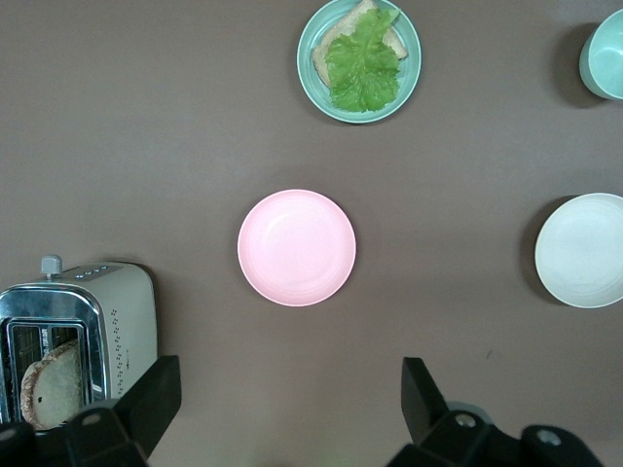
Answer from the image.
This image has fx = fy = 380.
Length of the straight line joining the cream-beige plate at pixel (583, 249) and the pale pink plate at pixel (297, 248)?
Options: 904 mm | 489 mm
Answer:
489 mm
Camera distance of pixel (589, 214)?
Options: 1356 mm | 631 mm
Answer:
631 mm
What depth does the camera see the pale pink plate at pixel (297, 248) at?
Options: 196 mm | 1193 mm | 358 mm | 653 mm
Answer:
653 mm
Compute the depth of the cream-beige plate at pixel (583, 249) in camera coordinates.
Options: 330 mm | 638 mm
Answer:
638 mm
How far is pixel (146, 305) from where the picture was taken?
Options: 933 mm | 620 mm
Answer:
620 mm
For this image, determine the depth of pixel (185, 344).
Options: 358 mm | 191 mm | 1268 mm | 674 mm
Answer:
674 mm
